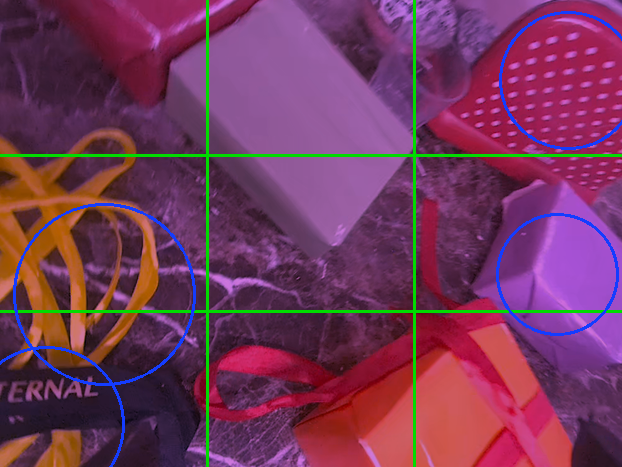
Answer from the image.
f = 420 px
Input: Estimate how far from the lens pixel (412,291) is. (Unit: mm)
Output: 399
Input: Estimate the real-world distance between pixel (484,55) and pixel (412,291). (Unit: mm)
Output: 227
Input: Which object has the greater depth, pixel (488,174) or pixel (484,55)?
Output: pixel (488,174)
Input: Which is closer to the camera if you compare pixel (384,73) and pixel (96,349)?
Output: pixel (96,349)
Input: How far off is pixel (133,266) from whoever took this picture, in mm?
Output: 318
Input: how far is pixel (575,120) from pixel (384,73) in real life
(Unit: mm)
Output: 210
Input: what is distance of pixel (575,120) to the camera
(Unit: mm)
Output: 400
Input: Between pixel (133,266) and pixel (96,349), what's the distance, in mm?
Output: 56
